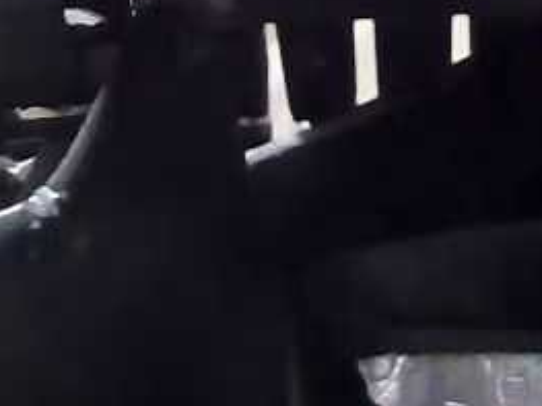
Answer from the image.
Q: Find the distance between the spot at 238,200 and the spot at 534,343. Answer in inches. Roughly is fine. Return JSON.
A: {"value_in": 3}
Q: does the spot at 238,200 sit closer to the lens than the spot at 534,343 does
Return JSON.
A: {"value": true}
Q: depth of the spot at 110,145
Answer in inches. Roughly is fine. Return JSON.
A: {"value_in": 2}
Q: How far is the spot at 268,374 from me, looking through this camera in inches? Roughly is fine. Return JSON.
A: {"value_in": 3}
